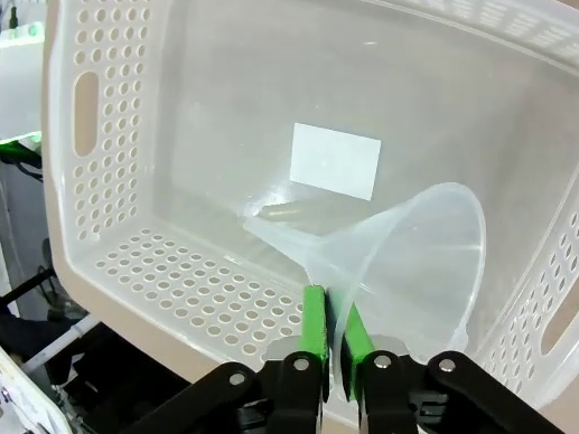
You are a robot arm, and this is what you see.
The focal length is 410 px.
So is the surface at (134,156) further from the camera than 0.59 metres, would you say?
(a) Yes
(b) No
b

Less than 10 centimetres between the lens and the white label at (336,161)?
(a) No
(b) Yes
a

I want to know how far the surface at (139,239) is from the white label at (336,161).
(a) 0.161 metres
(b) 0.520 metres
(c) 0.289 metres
a

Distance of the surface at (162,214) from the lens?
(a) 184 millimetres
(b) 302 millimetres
b

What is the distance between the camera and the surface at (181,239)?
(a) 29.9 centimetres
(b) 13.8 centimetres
a

